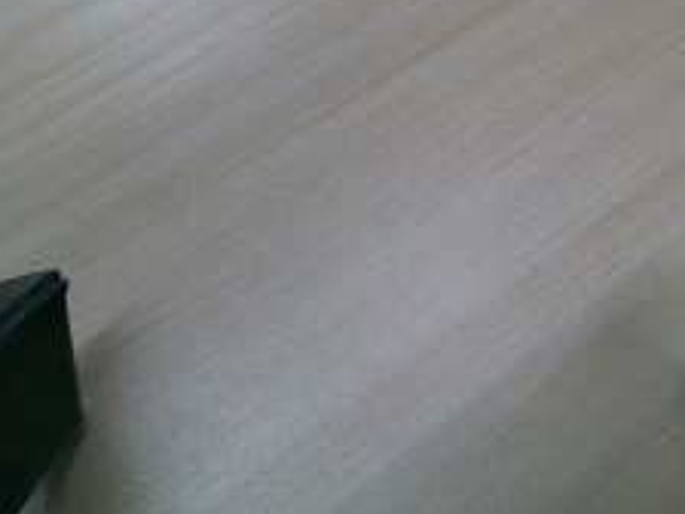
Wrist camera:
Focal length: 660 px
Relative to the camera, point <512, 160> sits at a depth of 0.120 meters.
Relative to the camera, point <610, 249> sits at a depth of 0.115 meters.
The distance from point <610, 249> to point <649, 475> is 0.037 meters.
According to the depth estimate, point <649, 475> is 0.101 meters from the camera.
